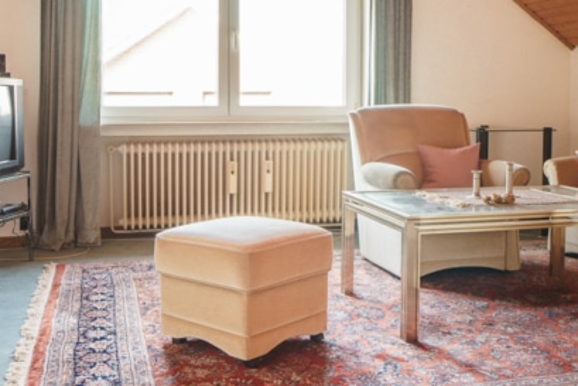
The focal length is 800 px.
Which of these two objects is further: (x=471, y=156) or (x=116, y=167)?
(x=116, y=167)

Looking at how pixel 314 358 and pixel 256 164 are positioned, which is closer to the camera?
pixel 314 358

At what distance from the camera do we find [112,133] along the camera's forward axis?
561cm

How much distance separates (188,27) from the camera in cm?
580

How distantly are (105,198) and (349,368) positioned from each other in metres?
3.11

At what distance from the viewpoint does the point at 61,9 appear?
530 cm

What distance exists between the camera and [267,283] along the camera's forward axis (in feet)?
9.90

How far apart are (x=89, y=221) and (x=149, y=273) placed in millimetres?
1021

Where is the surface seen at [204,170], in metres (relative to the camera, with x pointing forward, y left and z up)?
(5.65, 0.57, 0.16)

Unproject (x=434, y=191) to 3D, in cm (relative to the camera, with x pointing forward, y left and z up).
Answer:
(401, -74, 1)

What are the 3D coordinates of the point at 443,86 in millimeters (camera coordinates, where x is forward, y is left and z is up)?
(5985, -1175, 810)

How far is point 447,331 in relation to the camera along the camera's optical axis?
340 cm

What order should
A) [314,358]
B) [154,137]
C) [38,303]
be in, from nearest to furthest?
1. [314,358]
2. [38,303]
3. [154,137]

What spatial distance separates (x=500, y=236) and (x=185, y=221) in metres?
2.33

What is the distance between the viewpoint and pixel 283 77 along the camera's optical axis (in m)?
5.98

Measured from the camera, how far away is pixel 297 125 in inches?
231

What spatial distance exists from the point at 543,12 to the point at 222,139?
2.62 m

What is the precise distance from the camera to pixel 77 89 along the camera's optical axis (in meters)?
5.37

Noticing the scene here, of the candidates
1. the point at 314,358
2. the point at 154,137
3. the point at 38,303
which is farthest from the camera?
the point at 154,137

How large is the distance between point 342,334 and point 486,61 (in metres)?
3.33

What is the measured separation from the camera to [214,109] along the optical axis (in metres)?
5.89

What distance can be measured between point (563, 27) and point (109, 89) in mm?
3405

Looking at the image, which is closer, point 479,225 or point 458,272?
point 479,225
